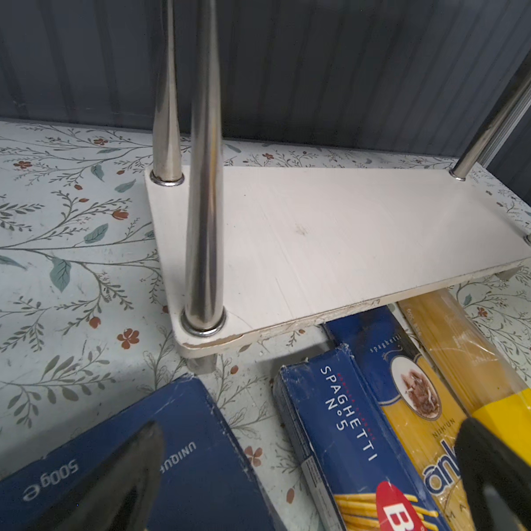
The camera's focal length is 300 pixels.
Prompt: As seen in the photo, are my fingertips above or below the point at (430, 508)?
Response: Above.

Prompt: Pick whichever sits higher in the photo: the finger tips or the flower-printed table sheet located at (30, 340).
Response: The flower-printed table sheet located at (30, 340).

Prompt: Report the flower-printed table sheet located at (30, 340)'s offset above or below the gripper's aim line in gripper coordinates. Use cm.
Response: Down: 6.1 cm.

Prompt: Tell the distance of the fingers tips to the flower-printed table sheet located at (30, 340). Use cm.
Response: 25.1 cm.

